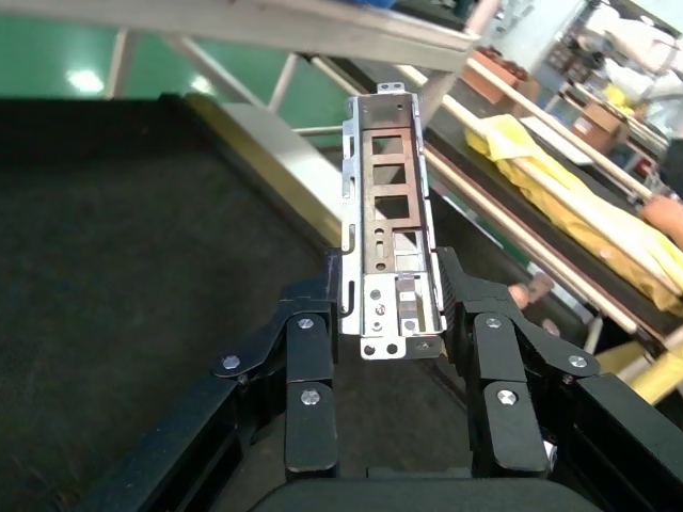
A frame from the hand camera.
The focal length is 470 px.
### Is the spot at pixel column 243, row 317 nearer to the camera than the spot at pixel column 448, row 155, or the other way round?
the spot at pixel column 243, row 317

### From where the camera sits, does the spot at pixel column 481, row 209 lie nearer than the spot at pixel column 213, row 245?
no

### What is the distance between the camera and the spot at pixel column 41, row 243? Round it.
31 cm

